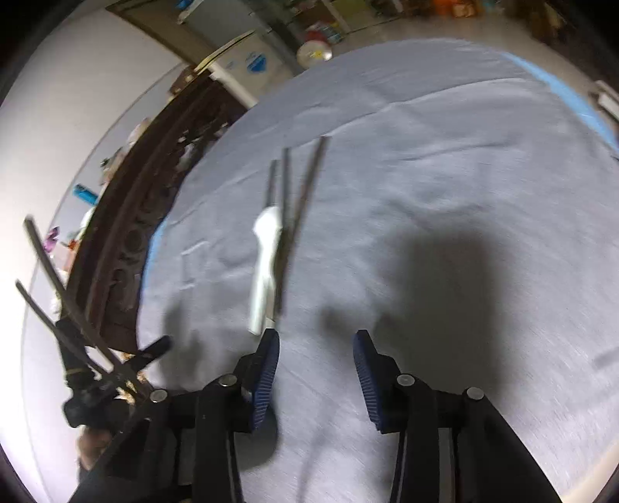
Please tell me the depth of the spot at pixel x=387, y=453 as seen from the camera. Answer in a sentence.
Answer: That's 11.6 cm.
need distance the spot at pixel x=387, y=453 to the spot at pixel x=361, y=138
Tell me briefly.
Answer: Estimated: 29.2 cm.
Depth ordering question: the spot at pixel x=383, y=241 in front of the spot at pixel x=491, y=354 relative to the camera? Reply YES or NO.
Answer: NO.
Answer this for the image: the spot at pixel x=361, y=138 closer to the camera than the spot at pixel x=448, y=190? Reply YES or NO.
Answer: NO.
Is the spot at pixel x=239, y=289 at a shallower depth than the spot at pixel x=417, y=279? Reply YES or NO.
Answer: NO.
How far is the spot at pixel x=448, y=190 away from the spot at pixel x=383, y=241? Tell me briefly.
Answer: Looks like 6.9 cm.
